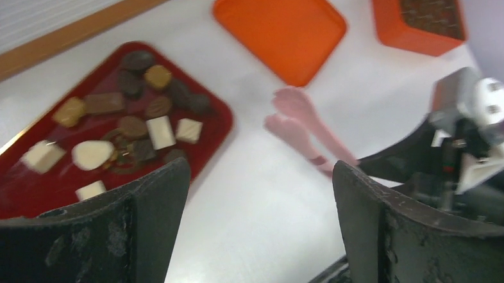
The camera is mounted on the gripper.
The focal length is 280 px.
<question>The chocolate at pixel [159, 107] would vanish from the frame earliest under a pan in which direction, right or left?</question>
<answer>Right</answer>
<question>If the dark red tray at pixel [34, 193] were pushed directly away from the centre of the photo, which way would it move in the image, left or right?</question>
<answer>Left</answer>
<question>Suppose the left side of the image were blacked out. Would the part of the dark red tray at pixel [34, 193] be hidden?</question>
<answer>Yes</answer>
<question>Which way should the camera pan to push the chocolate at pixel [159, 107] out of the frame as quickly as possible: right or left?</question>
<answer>Right</answer>
